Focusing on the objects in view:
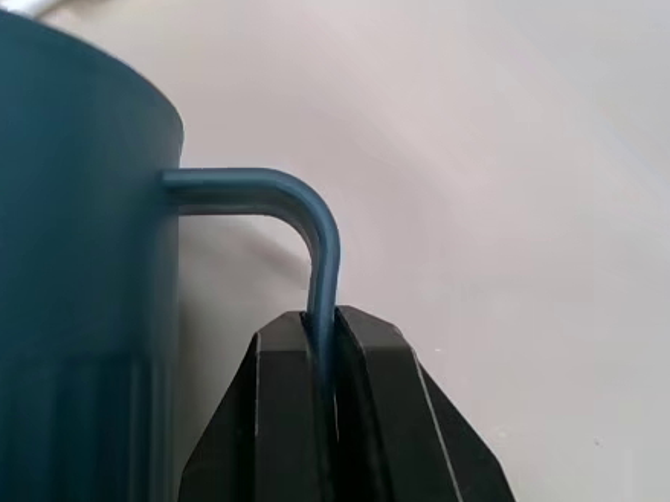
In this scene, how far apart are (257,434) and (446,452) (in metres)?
0.02

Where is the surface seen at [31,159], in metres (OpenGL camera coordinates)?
(-0.037, 0.011, -0.071)

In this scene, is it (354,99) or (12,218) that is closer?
(12,218)

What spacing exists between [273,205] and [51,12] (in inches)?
4.24

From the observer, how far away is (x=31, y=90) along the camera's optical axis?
0.237ft

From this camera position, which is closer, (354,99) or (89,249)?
(89,249)

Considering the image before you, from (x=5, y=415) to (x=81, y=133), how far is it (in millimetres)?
36

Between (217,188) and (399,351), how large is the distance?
0.04 m

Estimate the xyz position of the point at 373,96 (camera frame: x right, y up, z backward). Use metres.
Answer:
(0.009, 0.036, -0.142)

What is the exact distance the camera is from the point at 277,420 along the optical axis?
64 mm

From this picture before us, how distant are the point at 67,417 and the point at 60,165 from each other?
3.1 centimetres

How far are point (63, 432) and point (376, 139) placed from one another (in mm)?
93

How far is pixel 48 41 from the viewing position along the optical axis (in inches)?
2.94

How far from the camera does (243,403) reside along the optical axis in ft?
0.24

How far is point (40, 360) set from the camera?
0.221 ft

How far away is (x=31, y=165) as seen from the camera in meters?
0.07

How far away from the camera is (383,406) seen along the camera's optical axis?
67 millimetres

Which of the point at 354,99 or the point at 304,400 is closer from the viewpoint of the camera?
the point at 304,400

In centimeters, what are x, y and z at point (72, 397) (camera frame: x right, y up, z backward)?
(-3.1, -1.8, -6.9)

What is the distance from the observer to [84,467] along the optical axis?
0.07 m

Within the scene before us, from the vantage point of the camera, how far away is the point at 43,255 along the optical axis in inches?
2.76
